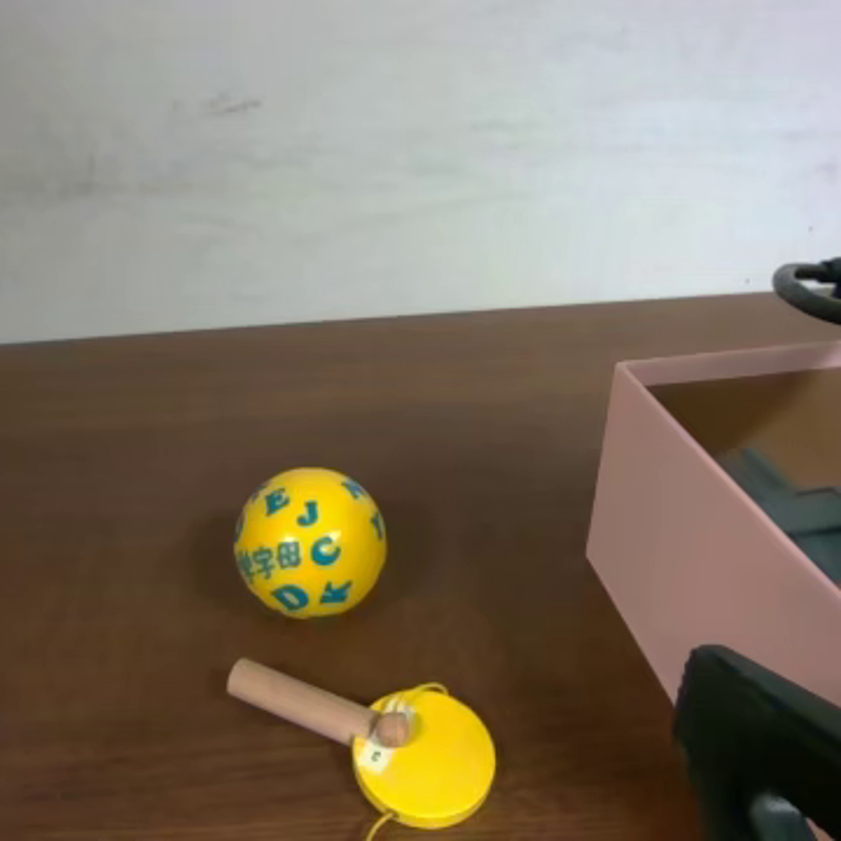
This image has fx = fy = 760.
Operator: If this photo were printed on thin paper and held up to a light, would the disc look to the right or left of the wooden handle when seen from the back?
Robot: left
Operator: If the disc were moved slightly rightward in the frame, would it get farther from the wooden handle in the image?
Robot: yes
